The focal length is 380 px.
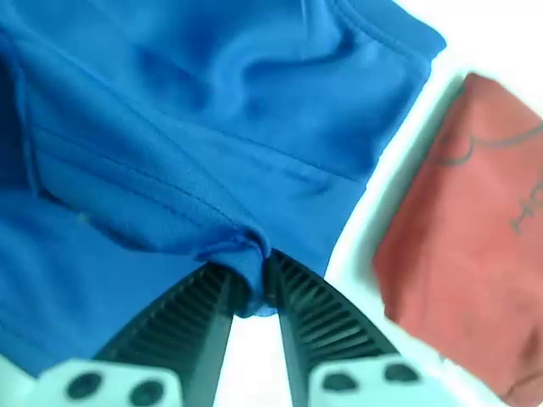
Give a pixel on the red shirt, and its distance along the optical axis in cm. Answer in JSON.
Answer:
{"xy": [467, 264], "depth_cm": 19.2}

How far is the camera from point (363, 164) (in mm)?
185

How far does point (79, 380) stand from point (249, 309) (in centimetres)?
6.1

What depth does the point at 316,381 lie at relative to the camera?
0.237 feet

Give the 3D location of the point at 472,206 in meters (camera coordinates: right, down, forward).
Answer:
(0.098, 0.001, 0.194)

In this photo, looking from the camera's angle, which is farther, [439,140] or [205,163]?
[439,140]

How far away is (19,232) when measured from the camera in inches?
5.69

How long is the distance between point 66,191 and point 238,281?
0.078 m

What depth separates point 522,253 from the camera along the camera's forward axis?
0.210 meters

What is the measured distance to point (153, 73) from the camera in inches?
6.23

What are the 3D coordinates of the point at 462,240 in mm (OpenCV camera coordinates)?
(91, 18, 191)

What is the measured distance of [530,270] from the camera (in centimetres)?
21.3

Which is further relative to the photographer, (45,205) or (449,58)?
(449,58)

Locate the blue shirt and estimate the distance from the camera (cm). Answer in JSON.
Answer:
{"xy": [170, 136], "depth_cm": 15.9}

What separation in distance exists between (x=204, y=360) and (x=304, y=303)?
2.9cm

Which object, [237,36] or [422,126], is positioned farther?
[422,126]

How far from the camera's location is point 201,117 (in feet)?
0.537

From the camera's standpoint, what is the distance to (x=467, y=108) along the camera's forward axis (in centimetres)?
19.8

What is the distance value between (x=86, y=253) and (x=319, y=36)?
137mm
